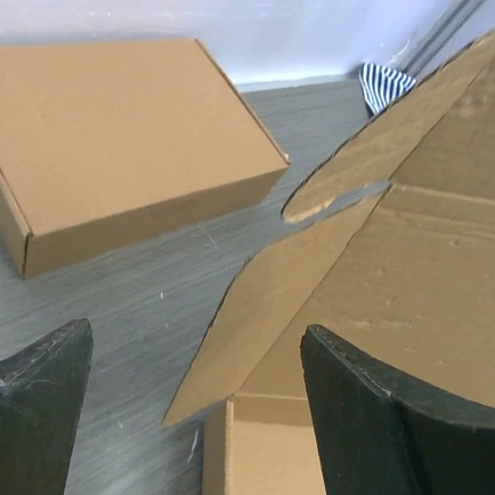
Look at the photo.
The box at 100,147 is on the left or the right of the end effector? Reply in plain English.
Relative to the gripper, the box at 100,147 is on the left.
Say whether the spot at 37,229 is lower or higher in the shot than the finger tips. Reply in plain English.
The spot at 37,229 is higher in the shot.
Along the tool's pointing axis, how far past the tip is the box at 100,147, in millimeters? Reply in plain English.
In the gripper's forward direction, the gap from the tips to the box at 100,147 measures 221 mm.
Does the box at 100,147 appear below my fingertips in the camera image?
No.
